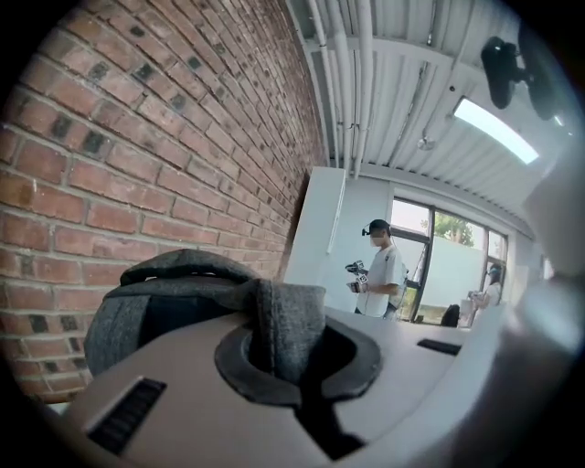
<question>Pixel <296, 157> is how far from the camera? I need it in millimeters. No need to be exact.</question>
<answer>867 mm</answer>
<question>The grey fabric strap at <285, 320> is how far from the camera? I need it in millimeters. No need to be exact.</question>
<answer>67 mm</answer>
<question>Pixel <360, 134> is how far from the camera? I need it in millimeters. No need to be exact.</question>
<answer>1155 mm</answer>
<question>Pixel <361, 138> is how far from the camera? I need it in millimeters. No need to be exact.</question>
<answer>1200 mm</answer>
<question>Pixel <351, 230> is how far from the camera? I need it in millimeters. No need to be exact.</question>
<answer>2028 mm</answer>
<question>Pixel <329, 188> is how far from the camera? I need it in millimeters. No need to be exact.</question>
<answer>990 mm</answer>
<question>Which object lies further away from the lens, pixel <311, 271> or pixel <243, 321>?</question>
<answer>Pixel <311, 271></answer>
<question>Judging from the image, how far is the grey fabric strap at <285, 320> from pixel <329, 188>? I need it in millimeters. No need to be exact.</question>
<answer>1044 mm</answer>
